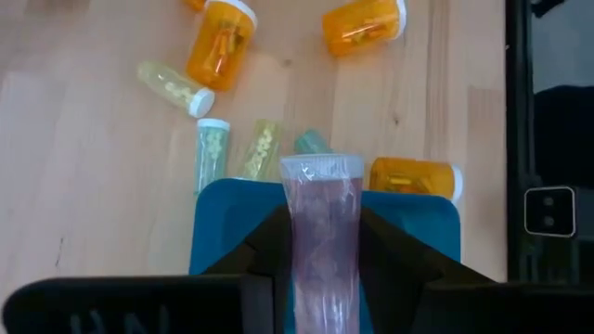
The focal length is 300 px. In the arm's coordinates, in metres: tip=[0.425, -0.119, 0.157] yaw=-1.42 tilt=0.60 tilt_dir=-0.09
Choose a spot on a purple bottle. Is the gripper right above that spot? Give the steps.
Purple bottle: at (323, 231)
Going straight down, the gripper lands at: (327, 222)
Offset right in the image ≈ -0.006 m
Offset up in the image ≈ -0.004 m
Image right, in the arm's axes = (cos(yaw), sin(yaw)) = (cos(-1.42), sin(-1.42)) = (0.150, -0.989)
Image up, in the arm's axes = (-sin(yaw), cos(yaw)) = (0.989, 0.150)
Move = offset right × image right + offset up × image up = -0.006 × (0.150, -0.989) + (-0.004) × (0.989, 0.150) = (-0.005, 0.005) m
Goal = tip + move = (0.425, -0.119) + (-0.005, 0.005) = (0.420, -0.114) m
Distance to move = √((-0.005)² + 0.005²) = 0.007 m
Lined up (within 0.02 m)? 0.007 < 0.02, so yes
